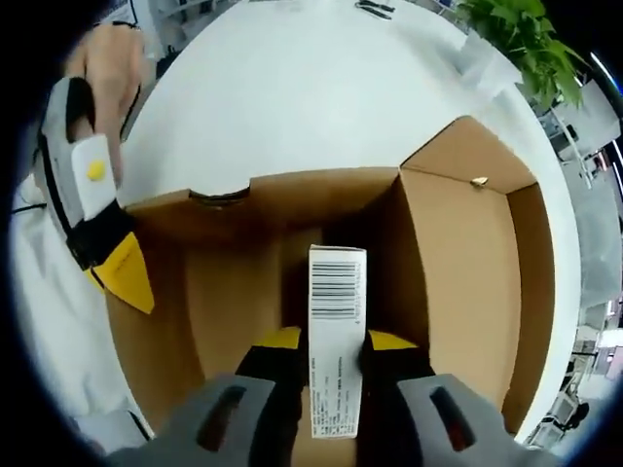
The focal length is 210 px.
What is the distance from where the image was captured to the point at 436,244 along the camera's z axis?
0.081 m

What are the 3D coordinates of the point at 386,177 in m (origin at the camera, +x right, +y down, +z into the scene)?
(0.025, -0.026, 0.083)

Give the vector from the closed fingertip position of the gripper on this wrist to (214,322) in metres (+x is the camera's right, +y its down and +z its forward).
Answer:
(-0.103, 0.014, 0.009)

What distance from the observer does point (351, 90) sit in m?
0.206

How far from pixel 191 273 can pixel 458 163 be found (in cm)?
19.9

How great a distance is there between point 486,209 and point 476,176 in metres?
0.027

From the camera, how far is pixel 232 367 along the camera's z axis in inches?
5.19

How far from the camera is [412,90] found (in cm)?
22.7

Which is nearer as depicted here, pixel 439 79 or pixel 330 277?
pixel 330 277

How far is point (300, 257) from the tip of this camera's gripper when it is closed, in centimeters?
5.9

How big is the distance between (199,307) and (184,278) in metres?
0.027

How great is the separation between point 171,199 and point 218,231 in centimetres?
5.2

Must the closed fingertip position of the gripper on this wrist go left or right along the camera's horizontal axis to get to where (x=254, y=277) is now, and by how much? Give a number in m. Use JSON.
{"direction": "left", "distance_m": 0.068}

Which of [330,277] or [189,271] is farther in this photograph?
[189,271]

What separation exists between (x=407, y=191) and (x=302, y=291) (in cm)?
10.9

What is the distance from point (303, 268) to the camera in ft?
0.512

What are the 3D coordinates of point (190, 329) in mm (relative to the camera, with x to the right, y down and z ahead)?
(-115, 77, 131)

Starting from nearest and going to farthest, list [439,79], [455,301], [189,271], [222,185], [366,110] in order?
[455,301], [189,271], [222,185], [366,110], [439,79]

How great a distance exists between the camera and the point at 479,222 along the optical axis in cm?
10.1

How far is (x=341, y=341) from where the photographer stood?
88mm

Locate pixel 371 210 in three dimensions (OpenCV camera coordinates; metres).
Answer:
(0.025, -0.015, 0.117)

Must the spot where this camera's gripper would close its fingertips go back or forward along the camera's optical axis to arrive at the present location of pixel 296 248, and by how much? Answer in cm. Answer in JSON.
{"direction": "forward", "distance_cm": 3.0}

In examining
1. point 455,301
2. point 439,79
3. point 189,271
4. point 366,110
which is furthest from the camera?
point 439,79

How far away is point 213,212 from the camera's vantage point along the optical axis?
0.279 ft

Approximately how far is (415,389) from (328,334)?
0.048m

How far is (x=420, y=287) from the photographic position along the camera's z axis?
78mm

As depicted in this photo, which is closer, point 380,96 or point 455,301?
point 455,301
